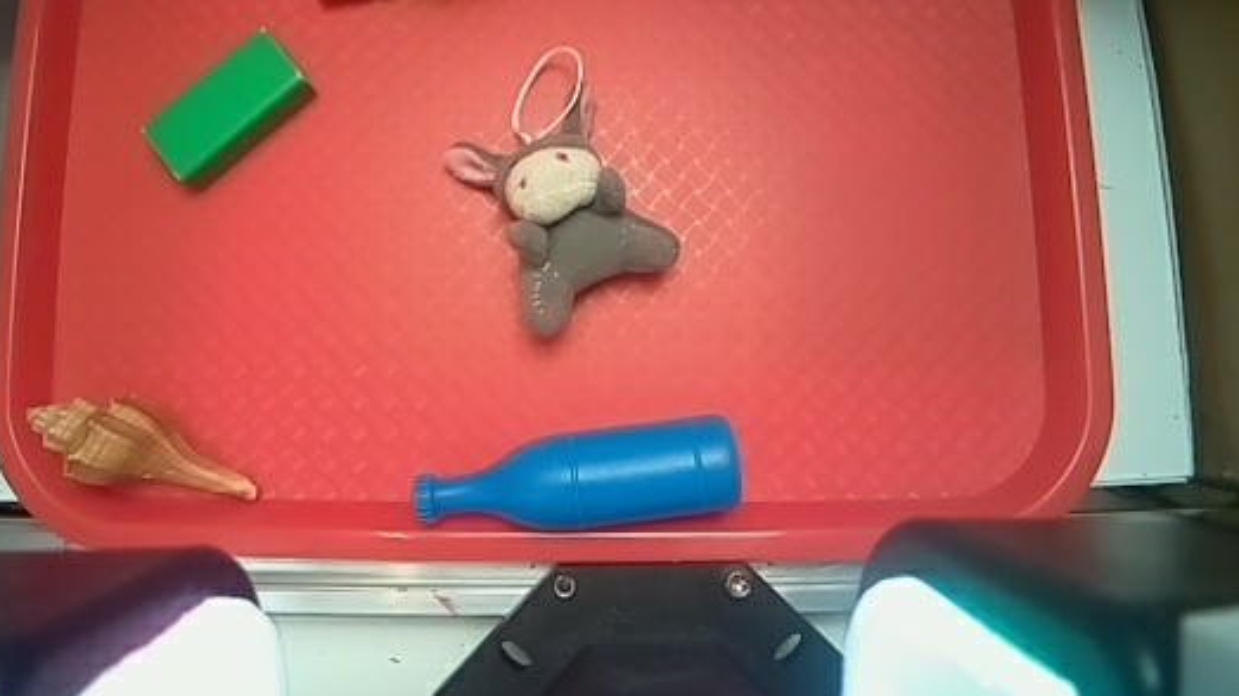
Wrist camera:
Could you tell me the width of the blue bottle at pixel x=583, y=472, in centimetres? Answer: About 3.2 centimetres.
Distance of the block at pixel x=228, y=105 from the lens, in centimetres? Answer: About 29.6 centimetres.
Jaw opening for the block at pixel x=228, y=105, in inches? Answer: About 1.3 inches.
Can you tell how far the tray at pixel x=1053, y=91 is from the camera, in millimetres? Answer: About 289 millimetres.
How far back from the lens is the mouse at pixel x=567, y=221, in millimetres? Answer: About 268 millimetres.
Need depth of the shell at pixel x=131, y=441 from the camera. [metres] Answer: About 0.271 metres.
